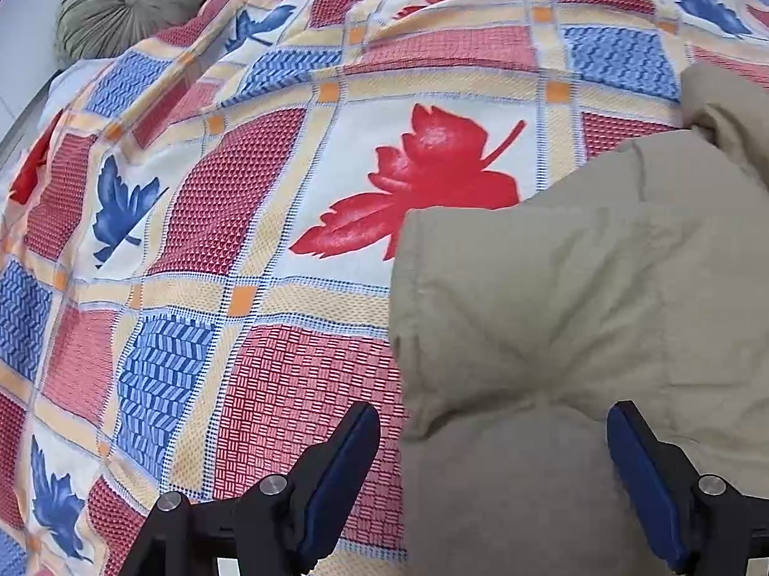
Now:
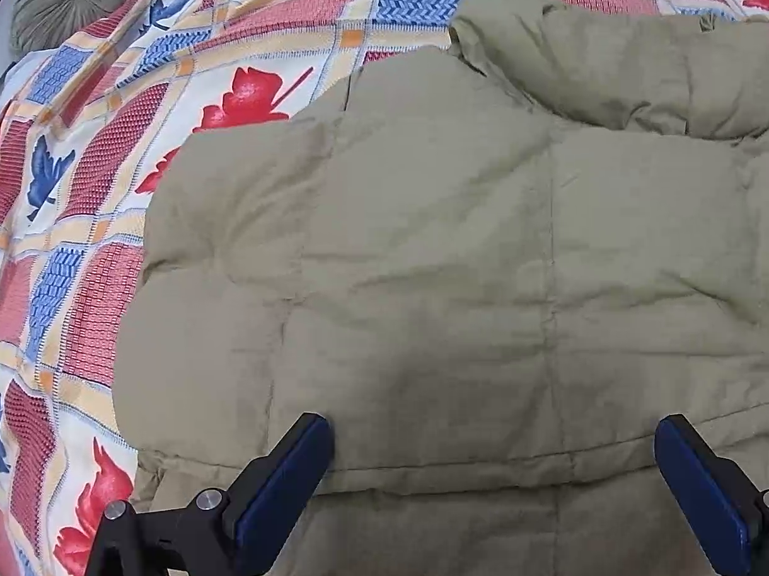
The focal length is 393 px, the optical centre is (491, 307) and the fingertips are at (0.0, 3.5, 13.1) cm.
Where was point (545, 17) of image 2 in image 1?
out of view
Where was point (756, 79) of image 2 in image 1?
out of view
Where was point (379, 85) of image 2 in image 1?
[669, 175]
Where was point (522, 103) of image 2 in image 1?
out of view
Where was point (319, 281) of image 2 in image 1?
[698, 412]
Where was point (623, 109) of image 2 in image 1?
out of view
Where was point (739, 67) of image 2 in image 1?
out of view
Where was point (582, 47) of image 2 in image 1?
out of view
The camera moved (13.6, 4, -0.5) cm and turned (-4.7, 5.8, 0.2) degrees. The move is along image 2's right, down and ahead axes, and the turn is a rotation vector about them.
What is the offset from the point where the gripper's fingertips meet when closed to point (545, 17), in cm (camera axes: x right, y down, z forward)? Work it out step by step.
In image 1: out of view, so can't triangulate
Depth ≈ 17.3 cm
Right of the camera ≈ 3.0 cm
Down from the camera ≈ -16.1 cm
From the fingertips = (right, down, depth) − fingertips = (3.0, -16.1, 17.3) − (0.0, 3.5, 13.1) = (3.0, -19.6, 4.2) cm
Between the fingers? no
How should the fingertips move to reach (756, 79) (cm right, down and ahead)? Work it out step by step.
In image 1: out of view, so can't triangulate
Depth ≈ 17.5 cm
Right of the camera ≈ 16.9 cm
Down from the camera ≈ -14.5 cm
From the fingertips = (right, down, depth) − fingertips = (16.9, -14.5, 17.5) − (0.0, 3.5, 13.1) = (16.9, -18.0, 4.4) cm
Between the fingers? no
